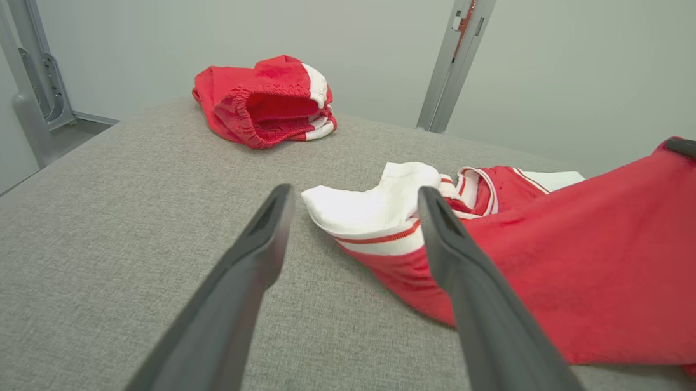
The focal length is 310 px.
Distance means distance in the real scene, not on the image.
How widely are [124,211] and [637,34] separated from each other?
888 millimetres

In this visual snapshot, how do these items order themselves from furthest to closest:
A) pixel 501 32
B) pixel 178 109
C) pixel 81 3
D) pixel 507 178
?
pixel 81 3
pixel 501 32
pixel 178 109
pixel 507 178

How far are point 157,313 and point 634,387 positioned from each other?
293 mm

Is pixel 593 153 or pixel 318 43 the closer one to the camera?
pixel 318 43

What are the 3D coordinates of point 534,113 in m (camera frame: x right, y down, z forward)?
(0.429, -0.189, 0.695)

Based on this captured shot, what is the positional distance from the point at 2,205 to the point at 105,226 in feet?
0.341

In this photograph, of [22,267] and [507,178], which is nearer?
[22,267]

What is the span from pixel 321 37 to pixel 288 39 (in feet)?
0.244

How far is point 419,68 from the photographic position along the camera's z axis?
672mm

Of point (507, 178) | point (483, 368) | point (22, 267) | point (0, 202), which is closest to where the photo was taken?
point (483, 368)

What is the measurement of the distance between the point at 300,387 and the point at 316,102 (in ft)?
0.846

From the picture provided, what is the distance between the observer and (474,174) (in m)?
0.330

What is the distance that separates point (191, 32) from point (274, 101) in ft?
1.785

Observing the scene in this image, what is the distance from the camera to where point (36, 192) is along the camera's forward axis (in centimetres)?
24.7

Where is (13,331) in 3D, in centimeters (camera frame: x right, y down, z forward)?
(-18.2, 7.5, 16.0)

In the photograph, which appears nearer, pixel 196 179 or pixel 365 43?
pixel 196 179

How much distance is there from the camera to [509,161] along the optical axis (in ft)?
1.312

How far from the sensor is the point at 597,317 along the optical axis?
199 mm

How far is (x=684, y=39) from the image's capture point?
1.860ft

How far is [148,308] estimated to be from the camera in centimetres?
18.1

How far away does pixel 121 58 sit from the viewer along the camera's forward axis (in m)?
0.737

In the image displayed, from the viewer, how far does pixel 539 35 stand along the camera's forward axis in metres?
0.602

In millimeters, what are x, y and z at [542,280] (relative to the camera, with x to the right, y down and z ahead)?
(128, 56, 204)
